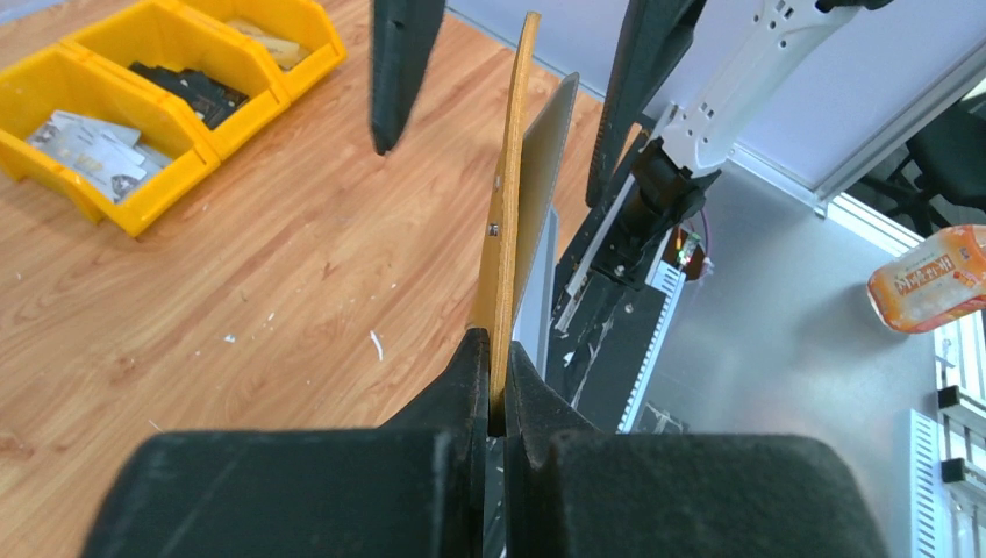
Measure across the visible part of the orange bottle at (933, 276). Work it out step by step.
Physical span: about 10.5 cm
Endpoints: (920, 245), (951, 320)
Span in the image = sqrt((951 - 920)^2 + (320 - 245)^2) = 81 px
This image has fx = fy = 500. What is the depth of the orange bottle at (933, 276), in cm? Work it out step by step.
Distance = focal length * physical span / span in the image = 500 * 10.5 / 81 = 64.8 cm
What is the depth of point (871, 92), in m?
0.71
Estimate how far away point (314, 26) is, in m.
0.65
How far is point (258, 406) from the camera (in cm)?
44.9
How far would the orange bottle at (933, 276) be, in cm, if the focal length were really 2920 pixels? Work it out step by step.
Distance = focal length * physical span / span in the image = 2920 * 10.5 / 81 = 378.5 cm
